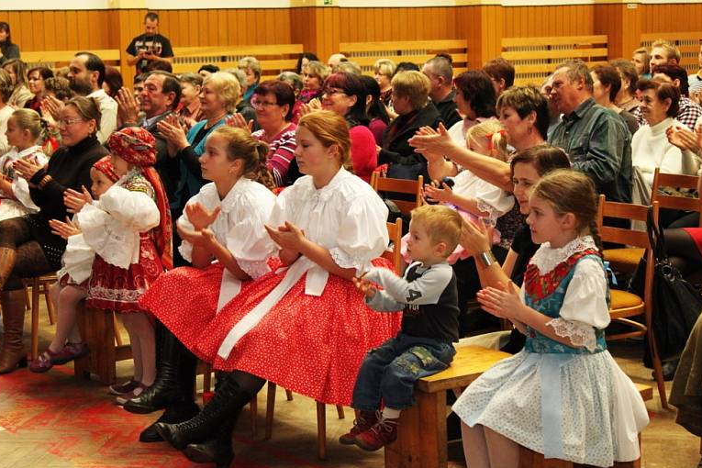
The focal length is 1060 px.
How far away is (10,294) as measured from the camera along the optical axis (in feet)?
18.1

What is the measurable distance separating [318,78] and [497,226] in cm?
467

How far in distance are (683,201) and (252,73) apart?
628 cm

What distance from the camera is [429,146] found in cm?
444

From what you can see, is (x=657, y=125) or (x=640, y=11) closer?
(x=657, y=125)

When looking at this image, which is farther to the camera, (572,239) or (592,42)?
(592,42)

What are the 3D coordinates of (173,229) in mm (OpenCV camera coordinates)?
(-1019, -24, 6084)

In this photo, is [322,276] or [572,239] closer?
[572,239]

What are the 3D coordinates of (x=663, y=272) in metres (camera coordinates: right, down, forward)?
(1.27, 0.15, 4.29)

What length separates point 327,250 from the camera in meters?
3.97

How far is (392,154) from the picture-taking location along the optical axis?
19.9 feet

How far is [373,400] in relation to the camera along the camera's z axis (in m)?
3.59

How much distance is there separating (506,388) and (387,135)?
3284mm

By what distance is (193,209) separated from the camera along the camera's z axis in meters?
4.27

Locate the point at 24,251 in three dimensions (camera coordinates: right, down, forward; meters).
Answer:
(-1.71, 0.09, 5.54)

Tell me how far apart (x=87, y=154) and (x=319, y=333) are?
7.05ft

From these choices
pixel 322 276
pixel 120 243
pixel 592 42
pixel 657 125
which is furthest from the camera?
pixel 592 42

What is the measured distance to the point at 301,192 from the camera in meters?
4.15

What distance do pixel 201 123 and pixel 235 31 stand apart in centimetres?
932

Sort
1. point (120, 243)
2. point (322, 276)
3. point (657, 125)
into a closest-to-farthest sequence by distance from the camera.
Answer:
point (322, 276)
point (120, 243)
point (657, 125)

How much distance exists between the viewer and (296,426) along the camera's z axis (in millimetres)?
4496

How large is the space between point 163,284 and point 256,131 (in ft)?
7.23

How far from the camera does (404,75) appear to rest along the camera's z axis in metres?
6.09
